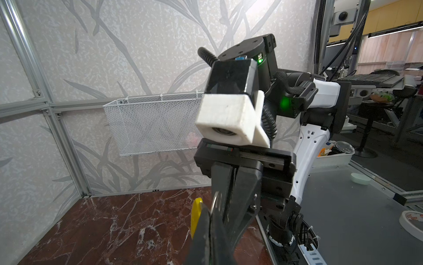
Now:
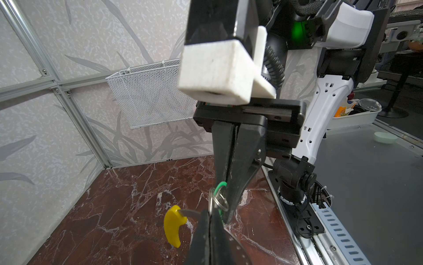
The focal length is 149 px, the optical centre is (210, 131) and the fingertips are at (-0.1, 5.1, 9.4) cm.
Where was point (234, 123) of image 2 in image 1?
[233, 165]
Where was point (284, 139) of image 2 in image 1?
[278, 186]
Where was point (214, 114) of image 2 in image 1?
[215, 155]
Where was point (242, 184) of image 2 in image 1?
[238, 229]
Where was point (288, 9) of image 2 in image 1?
[280, 86]
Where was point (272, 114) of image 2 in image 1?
[267, 161]
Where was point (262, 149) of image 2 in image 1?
[258, 195]
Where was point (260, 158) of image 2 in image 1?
[255, 204]
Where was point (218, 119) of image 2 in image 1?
[218, 160]
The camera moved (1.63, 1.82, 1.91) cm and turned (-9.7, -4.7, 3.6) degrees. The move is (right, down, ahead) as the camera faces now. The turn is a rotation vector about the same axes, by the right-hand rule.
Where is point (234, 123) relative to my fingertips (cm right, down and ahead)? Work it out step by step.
In image 1: (233, 165)
Lens distortion: small, but non-square pixels can throw off triangulation
Depth ≈ 13.3 cm
Right of the camera = (x - centre x) * depth / focal length = (234 - 210) * 13.3 / 149 = 2.1 cm
Down from the camera = (y - centre y) * depth / focal length = (123 - 131) * 13.3 / 149 = -0.7 cm
Offset = (right, down, depth) - fingertips = (2.1, -0.7, 13.3) - (-0.1, 5.1, 9.4) = (2.2, -5.8, 3.9) cm
Between the fingers? no
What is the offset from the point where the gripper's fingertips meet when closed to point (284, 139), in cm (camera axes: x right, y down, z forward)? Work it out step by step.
In image 1: (278, 186)
Lens distortion: small, but non-square pixels can throw off triangulation
Depth ≈ 14.4 cm
Right of the camera ≈ 7.1 cm
Down from the camera ≈ 0.6 cm
Offset = (right, down, depth) - fingertips = (7.1, 0.6, 14.4) - (-0.1, 5.1, 9.4) = (7.2, -4.5, 5.0) cm
Between the fingers? no
